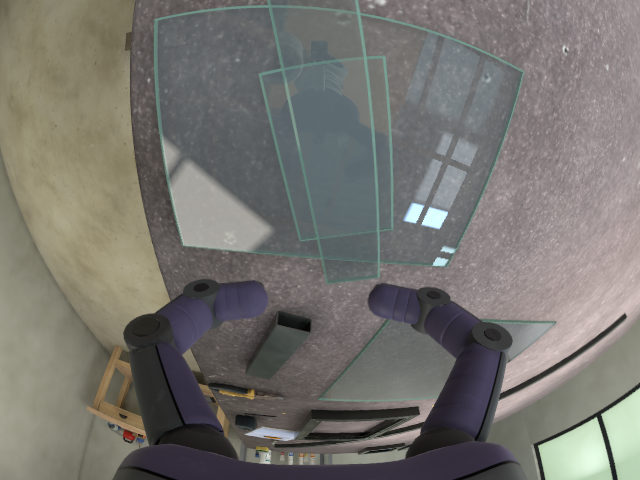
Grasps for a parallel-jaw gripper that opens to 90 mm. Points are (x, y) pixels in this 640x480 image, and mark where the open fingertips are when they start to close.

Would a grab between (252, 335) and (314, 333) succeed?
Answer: Yes

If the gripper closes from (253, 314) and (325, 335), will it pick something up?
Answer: No

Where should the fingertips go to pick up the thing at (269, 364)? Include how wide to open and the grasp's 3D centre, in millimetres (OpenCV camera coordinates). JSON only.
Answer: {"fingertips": [[240, 346], [303, 351]], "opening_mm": 83, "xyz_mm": [-62, 141, 313]}

